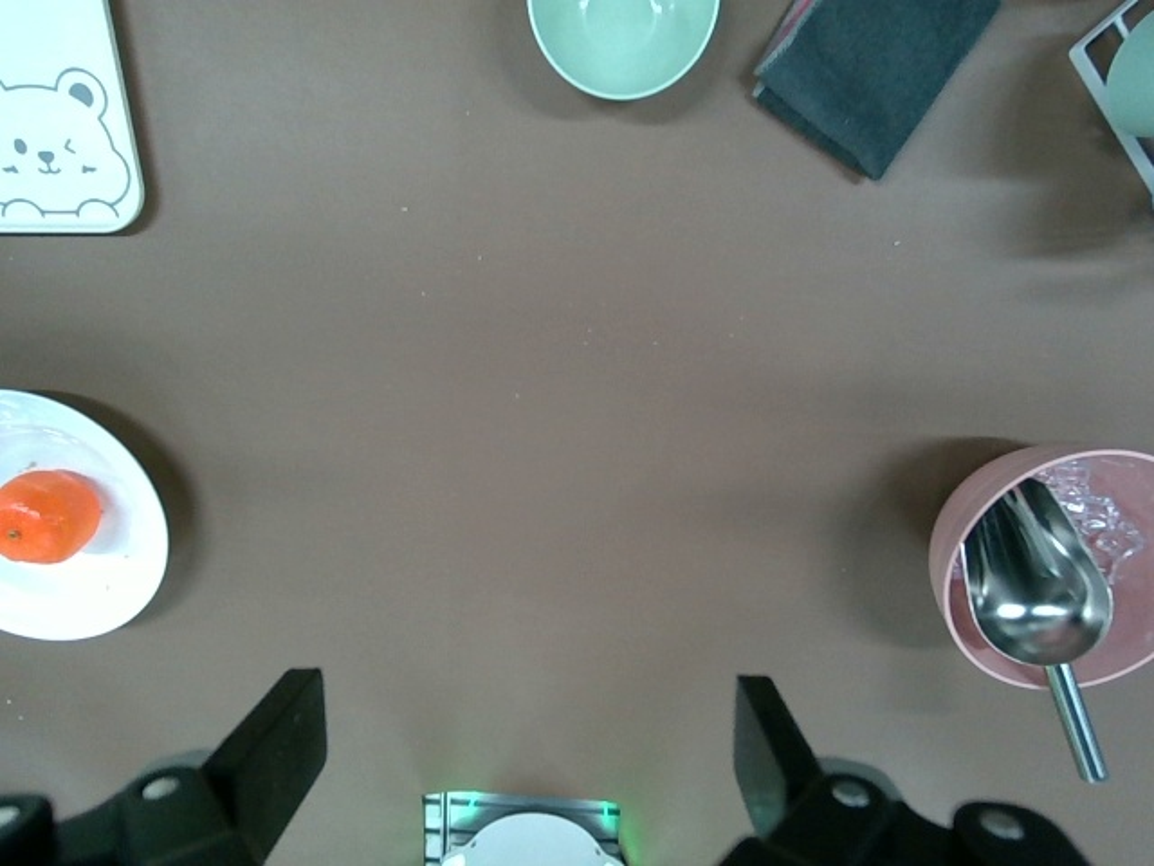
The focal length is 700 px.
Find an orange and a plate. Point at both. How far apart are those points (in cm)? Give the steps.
Orange: pixel (45, 515), depth ≈ 53.8 cm
Plate: pixel (82, 605), depth ≈ 60.2 cm
Gap in the image plane ≈ 8.8 cm
Depth gap = 60.2 - 53.8 = 6.4 cm
Distance = sqrt(gap in the image plane^2 + depth gap^2) = sqrt(8.8^2 + 6.4^2) = 10.9 cm
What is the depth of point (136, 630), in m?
0.637
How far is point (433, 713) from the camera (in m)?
0.662
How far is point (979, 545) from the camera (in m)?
0.544
